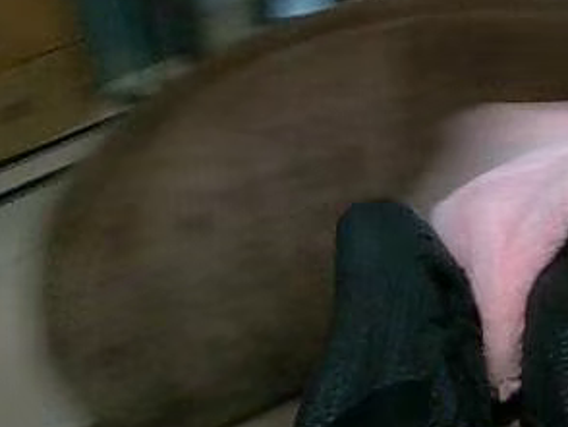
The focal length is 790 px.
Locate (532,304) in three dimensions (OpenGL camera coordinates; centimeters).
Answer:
(2.2, -0.8, -6.9)

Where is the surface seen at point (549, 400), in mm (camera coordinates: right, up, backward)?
(21, -15, -60)

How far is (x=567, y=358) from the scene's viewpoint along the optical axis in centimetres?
6.2

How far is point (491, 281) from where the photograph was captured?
2.88 inches

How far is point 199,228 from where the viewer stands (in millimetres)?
678

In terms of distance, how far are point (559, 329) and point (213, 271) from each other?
630mm

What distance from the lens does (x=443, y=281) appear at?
70 millimetres

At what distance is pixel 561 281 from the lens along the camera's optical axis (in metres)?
0.068

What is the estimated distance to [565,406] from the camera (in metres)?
0.059

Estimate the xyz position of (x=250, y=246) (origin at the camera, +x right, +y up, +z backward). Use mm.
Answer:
(-26, -28, -694)

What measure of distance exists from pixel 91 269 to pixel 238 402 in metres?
0.187

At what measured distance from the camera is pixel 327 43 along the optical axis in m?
0.717

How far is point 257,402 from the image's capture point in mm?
751

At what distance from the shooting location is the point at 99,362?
0.679 metres
